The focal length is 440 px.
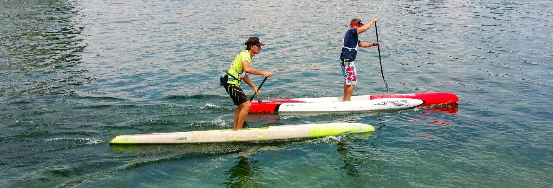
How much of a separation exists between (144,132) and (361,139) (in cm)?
495

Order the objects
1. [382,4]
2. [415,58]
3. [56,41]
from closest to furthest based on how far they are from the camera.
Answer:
[415,58] → [56,41] → [382,4]

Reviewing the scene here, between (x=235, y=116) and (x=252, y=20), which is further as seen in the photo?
(x=252, y=20)

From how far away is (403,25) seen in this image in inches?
995

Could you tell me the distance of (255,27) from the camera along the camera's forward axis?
25.8 meters

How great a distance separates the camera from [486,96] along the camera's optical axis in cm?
1306

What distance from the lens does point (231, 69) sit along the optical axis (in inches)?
369

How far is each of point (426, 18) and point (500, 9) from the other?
5946 mm

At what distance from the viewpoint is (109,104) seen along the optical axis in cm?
1217

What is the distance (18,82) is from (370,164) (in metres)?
12.0

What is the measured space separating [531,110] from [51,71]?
51.4 ft

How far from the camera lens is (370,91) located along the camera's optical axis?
13.9m

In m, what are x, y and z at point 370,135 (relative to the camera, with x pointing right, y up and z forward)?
(2.14, -0.94, 10.09)

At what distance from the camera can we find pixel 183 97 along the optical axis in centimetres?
1315

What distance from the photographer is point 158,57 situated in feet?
61.4

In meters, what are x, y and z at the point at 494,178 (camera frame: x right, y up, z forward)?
(4.02, -1.56, 8.17)

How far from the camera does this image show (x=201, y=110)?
11.8 meters

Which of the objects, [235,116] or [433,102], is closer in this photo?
[235,116]

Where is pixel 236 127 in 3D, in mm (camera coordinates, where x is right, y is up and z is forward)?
(-895, -754, 9891)

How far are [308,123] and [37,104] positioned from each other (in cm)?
738

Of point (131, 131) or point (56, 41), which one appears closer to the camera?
point (131, 131)

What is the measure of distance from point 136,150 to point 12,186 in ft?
7.72

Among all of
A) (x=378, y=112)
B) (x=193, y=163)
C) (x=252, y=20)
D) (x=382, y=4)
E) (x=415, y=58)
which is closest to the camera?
(x=193, y=163)
